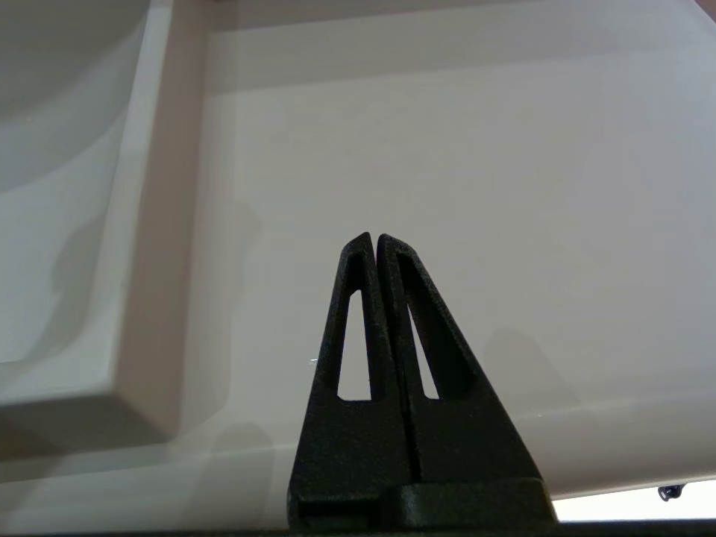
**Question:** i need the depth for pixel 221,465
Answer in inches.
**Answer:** Roughly 7.8 inches.

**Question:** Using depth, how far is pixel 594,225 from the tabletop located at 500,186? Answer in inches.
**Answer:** Close to 2.1 inches.

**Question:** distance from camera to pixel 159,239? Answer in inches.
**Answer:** Its depth is about 8.7 inches.

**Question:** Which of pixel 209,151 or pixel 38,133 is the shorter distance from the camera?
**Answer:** Pixel 209,151, I think.

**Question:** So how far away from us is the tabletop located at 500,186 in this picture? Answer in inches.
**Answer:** Somewhere near 10.8 inches.

